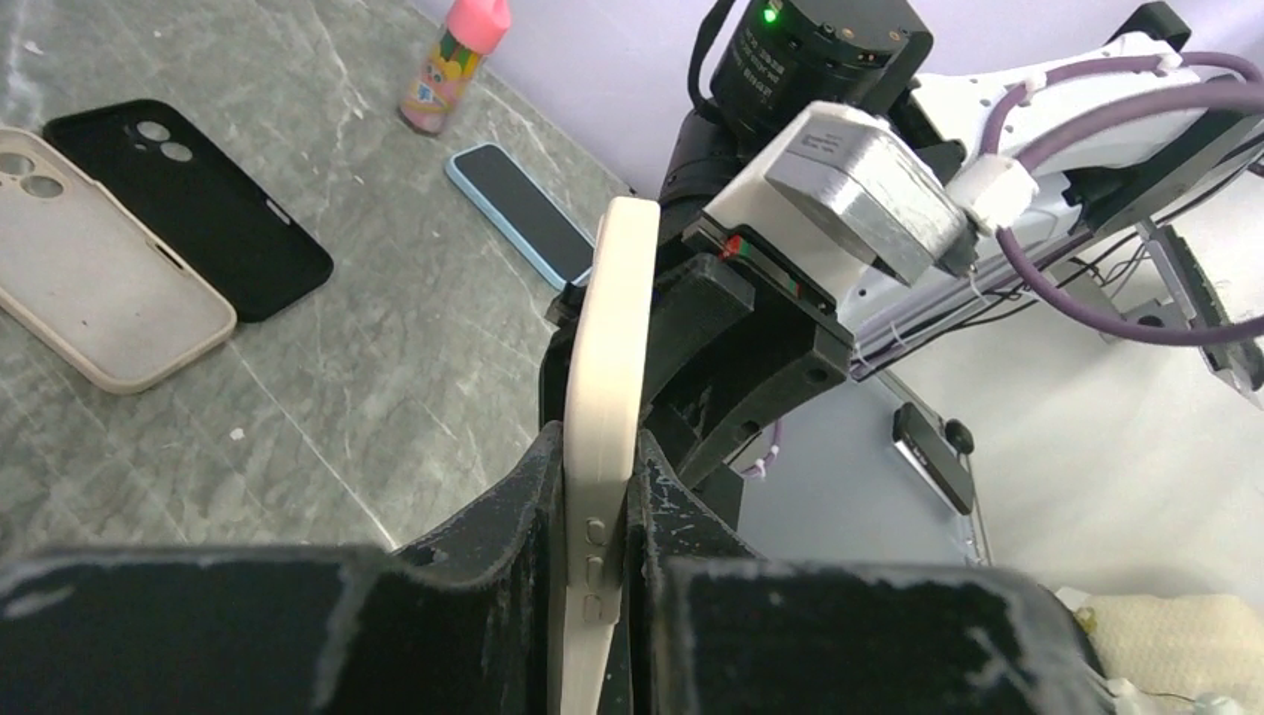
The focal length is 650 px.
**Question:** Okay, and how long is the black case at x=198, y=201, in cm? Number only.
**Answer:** 15

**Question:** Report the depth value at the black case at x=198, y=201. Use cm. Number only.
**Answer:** 39

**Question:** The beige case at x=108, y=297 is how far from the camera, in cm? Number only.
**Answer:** 33

